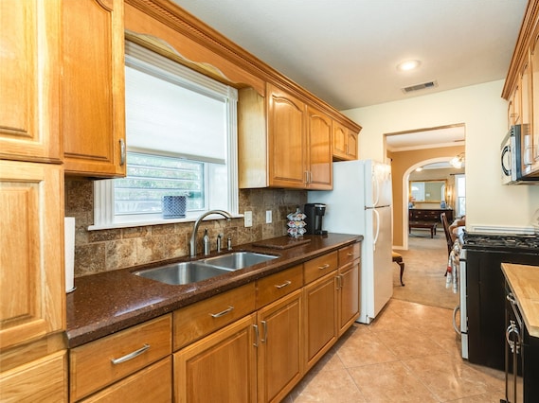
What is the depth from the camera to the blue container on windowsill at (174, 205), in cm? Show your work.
Edge pixels: (162, 207), (186, 207)
True size across the view ≈ 15.8 cm
Size in pixels = 186 − 162 = 24 px
Focal length ≈ 280 px
Depth = focal length × true size / size in pixels = 280 × 15.8 / 24 = 184.3 cm
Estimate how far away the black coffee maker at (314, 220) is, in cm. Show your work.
Edge pixels: (314, 203), (314, 234)
True size across the view ≈ 32.7 cm
Size in pixels = 234 − 203 = 31 px
Depth = focal length × true size / size in pixels = 280 × 32.7 / 31 = 295.4 cm
